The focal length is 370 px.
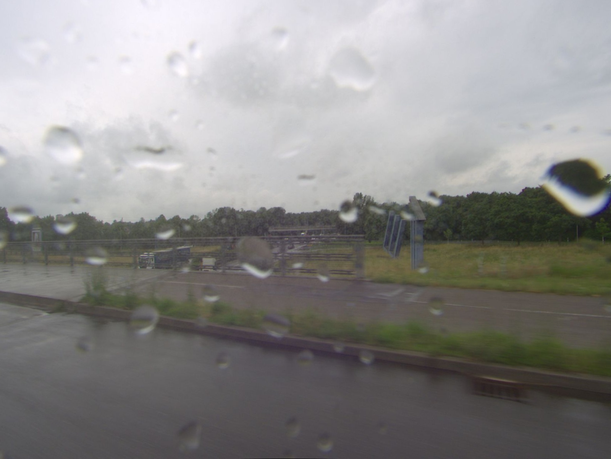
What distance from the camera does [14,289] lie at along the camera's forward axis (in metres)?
9.05

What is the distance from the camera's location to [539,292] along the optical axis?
7.55 m

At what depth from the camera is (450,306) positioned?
262 inches

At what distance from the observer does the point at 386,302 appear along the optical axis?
6.97m

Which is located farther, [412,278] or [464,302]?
[412,278]

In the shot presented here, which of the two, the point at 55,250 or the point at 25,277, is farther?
the point at 55,250

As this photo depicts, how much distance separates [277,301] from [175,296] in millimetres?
1921

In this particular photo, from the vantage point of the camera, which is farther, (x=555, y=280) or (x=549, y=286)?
(x=555, y=280)

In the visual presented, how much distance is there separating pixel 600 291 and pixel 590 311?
143cm

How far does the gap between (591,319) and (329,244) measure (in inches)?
219

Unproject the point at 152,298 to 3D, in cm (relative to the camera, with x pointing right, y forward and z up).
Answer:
(-284, 677, -121)

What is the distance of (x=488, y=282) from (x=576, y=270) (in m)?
3.30

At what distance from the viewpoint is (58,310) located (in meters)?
7.67

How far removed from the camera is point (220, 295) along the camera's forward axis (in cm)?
750

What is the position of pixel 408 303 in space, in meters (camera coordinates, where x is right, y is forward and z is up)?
(1.86, 6.89, -1.29)

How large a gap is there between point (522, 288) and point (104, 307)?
833 cm

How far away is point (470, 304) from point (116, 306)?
21.5 feet

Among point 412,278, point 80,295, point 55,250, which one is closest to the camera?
point 80,295

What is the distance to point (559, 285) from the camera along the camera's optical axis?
779cm

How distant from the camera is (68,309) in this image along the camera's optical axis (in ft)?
25.1

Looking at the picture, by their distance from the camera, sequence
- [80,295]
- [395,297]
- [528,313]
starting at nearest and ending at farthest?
1. [528,313]
2. [395,297]
3. [80,295]

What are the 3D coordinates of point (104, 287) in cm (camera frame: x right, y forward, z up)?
(-416, 752, -115)

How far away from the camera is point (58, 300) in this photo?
25.5ft
